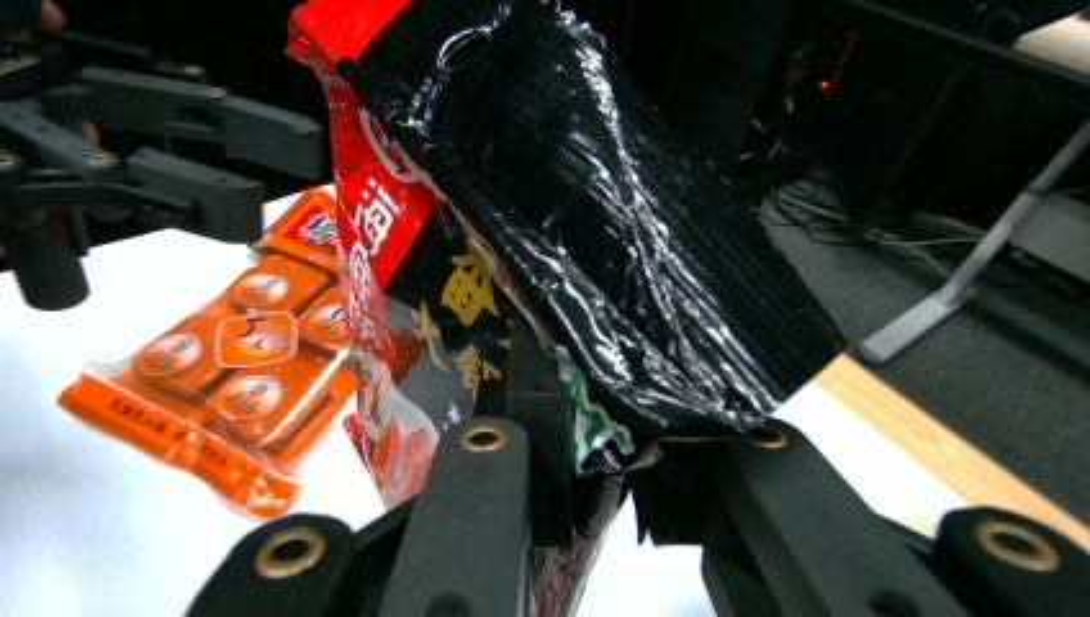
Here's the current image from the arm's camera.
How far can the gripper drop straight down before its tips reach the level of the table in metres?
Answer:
0.245 m.
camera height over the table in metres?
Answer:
0.327 m.
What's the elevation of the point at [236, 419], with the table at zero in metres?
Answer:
0.019 m.
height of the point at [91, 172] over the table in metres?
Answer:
0.221 m.
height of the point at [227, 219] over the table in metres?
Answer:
0.205 m.
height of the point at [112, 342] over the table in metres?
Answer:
0.000 m.
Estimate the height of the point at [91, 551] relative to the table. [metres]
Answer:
0.000 m.
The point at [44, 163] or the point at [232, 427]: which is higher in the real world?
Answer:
The point at [44, 163].
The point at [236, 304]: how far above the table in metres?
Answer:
0.020 m.
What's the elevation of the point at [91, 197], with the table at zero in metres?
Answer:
0.213 m.
